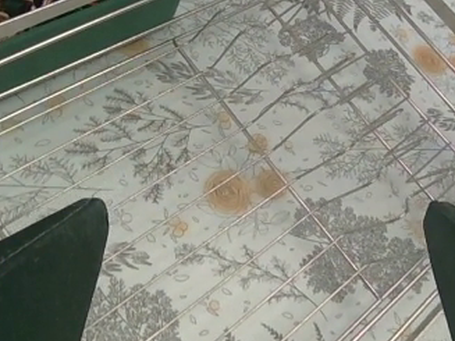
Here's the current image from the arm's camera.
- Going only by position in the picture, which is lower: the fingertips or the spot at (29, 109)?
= the fingertips
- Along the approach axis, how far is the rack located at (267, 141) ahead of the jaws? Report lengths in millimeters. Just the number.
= 235
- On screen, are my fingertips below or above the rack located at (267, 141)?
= below
